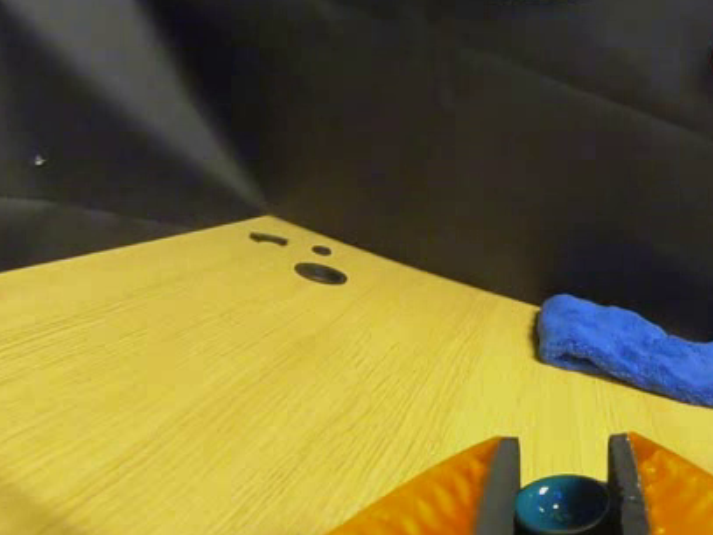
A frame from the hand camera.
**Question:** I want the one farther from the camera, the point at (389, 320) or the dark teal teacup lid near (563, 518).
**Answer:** The point at (389, 320)

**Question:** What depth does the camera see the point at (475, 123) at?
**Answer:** 0.629m

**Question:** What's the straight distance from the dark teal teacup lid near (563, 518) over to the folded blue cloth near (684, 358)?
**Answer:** 0.525m

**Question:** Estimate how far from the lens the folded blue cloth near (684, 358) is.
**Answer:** 0.534m

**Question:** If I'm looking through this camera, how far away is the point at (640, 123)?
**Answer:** 0.552m

